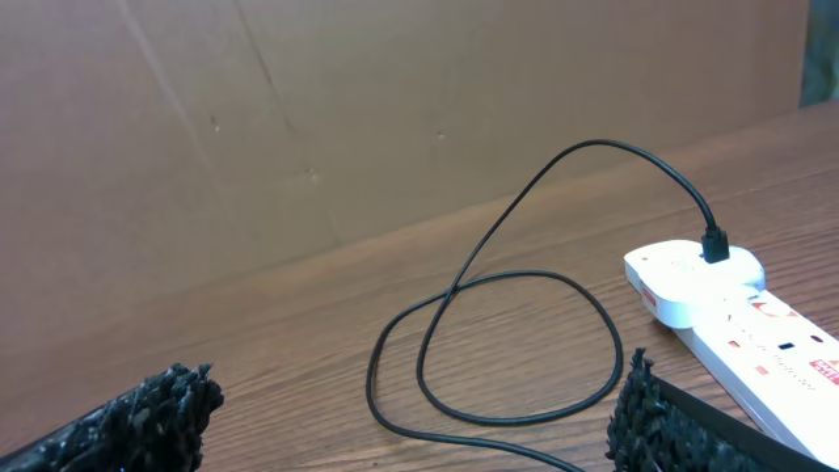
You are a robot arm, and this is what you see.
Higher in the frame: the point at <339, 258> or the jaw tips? the point at <339, 258>
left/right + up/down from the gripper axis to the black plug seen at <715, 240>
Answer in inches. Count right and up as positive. 7.2, -1.6
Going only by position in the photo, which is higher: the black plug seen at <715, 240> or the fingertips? the black plug seen at <715, 240>
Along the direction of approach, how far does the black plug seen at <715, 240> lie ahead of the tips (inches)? 6.5
